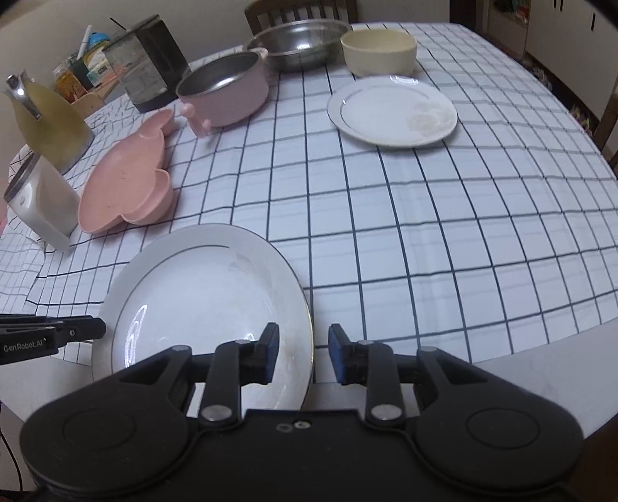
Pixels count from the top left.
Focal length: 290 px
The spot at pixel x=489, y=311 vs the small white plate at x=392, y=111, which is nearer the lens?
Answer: spot at pixel x=489, y=311
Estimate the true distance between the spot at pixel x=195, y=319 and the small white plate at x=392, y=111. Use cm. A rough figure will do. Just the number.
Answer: 31
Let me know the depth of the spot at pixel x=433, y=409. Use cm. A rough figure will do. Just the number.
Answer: 5
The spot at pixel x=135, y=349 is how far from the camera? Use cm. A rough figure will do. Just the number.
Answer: 22
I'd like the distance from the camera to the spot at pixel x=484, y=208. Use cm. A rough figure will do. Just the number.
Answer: 22
